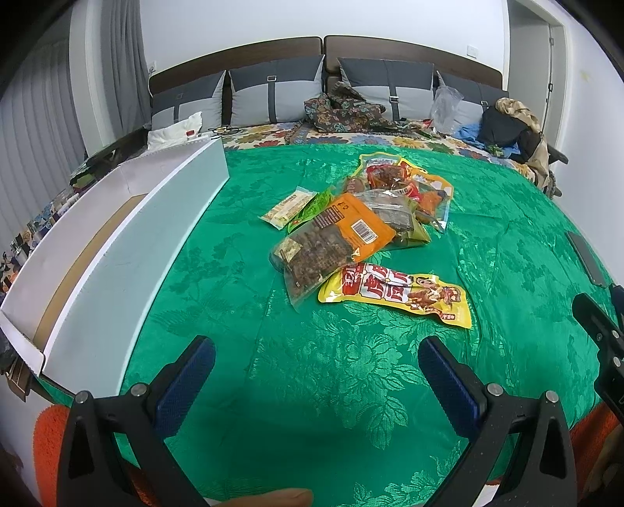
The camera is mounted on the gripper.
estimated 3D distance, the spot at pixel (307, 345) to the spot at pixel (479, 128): 155.2cm
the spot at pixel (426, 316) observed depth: 22.4cm
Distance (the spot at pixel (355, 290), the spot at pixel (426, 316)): 7.9cm
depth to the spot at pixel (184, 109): 109.4cm
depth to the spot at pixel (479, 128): 100.1cm
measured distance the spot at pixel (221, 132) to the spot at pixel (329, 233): 123.9cm
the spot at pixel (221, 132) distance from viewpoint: 111.3cm
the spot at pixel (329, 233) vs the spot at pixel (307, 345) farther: the spot at pixel (329, 233)
